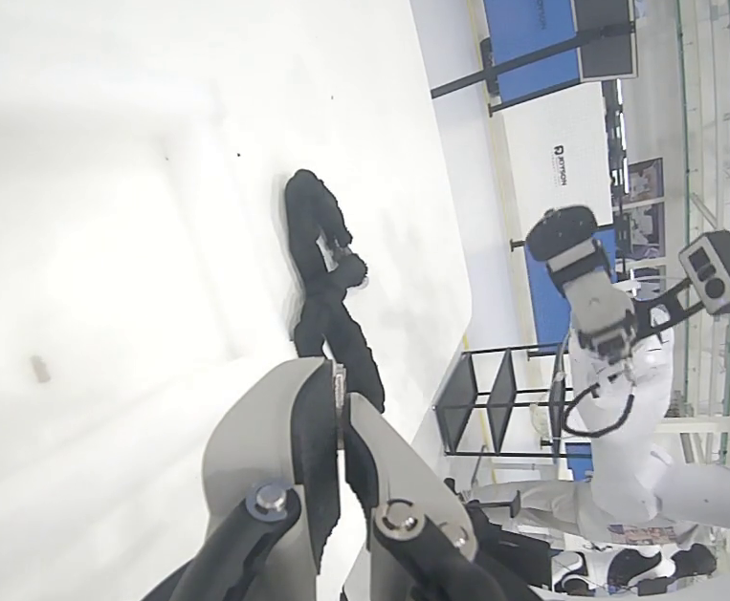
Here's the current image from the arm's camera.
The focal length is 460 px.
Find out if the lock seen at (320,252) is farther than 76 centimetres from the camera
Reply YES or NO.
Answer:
NO
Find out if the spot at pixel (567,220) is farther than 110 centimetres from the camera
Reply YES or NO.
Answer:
NO
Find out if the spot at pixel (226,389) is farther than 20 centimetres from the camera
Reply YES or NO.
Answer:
YES
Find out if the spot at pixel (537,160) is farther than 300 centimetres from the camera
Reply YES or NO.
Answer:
YES
